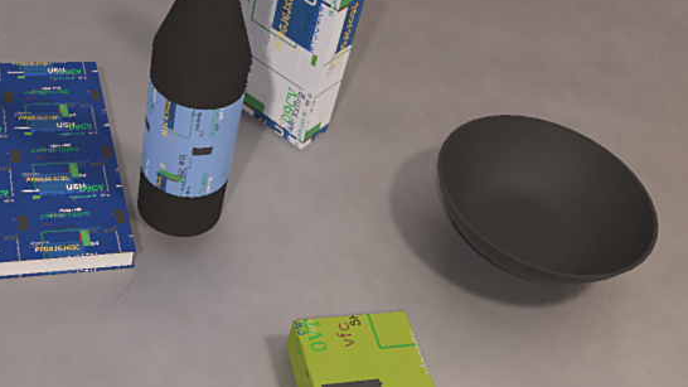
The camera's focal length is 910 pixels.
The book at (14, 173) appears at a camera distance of 0.603m.
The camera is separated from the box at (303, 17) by 0.648m.
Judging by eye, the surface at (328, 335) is 0.556m from the camera.
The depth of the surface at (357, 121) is 0.755m.
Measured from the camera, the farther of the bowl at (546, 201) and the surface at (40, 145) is the bowl at (546, 201).
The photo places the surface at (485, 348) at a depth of 0.615m.
